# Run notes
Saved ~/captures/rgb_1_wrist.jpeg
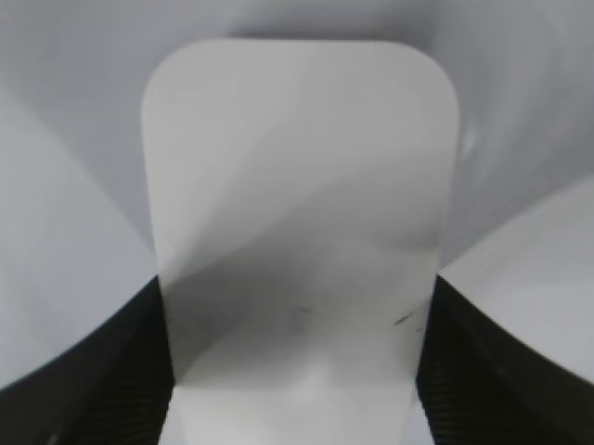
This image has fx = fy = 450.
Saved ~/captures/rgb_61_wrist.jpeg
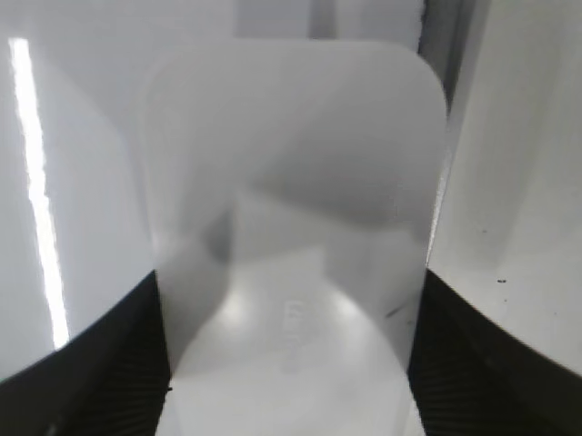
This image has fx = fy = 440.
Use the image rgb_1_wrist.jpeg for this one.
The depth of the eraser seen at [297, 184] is 3.5 inches.
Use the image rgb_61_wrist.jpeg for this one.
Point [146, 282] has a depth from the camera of 4.2 inches.
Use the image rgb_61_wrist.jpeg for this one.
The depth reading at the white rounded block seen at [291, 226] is 3.7 inches.
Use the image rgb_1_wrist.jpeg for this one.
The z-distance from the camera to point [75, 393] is 2.7 inches.
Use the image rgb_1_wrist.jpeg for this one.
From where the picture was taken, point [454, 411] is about 3.6 inches away.
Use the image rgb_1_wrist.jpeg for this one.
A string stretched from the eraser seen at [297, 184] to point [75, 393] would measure 2.0 inches.
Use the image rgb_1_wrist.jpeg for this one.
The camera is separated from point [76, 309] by 5.7 inches.
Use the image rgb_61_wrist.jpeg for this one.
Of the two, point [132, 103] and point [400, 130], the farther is point [132, 103].
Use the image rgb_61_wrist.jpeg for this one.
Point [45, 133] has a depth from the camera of 6.0 inches.
